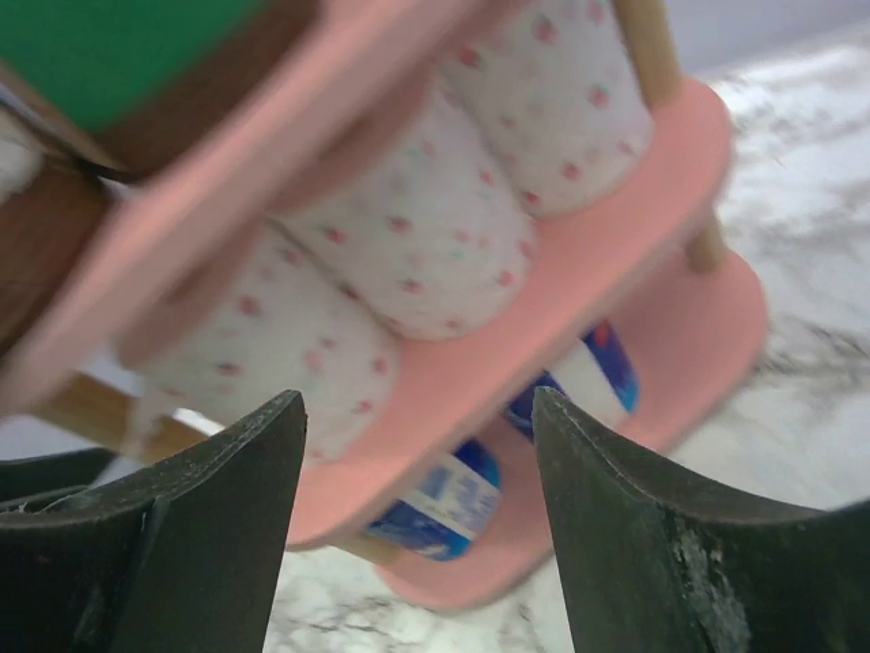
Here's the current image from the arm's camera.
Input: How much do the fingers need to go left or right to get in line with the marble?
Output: Right by 24.6 cm.
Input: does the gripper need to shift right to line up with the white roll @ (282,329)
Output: No.
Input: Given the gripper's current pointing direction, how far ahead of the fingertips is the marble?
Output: 9.3 cm.
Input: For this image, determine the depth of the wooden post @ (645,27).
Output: 28.8 cm.
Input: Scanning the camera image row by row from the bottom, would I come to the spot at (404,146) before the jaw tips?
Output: No.
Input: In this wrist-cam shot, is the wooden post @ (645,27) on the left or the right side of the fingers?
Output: Right.
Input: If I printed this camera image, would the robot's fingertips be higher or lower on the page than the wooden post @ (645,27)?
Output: Lower.
